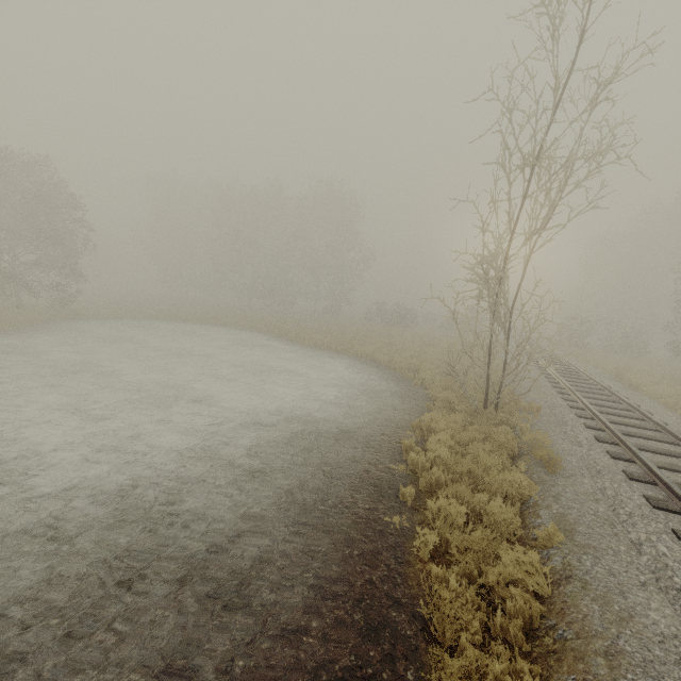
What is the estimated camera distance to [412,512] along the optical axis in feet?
20.1

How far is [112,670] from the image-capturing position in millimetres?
3348

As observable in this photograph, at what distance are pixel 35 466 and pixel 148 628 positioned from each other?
16.2 feet

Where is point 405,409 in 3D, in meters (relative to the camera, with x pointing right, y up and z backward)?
(2.28, -2.39, -11.85)

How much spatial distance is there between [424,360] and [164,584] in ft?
53.1

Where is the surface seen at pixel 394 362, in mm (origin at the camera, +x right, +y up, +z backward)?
(3063, -1243, -19406)

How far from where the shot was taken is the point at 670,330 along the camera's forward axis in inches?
968

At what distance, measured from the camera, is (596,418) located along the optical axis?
9.95 m

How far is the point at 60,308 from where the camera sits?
26.4 meters

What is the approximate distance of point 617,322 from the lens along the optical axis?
32656 millimetres

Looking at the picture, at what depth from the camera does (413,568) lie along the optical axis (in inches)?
191

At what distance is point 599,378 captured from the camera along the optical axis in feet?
55.2

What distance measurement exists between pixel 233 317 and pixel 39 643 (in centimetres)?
3011

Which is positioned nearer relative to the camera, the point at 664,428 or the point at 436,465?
the point at 436,465

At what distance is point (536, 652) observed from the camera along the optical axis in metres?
3.70

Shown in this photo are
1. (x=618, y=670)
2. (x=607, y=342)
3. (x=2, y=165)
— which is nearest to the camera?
(x=618, y=670)

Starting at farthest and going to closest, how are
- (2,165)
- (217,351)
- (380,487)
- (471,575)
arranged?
1. (2,165)
2. (217,351)
3. (380,487)
4. (471,575)

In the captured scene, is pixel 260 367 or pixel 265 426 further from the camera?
pixel 260 367

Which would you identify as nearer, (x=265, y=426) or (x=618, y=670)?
(x=618, y=670)
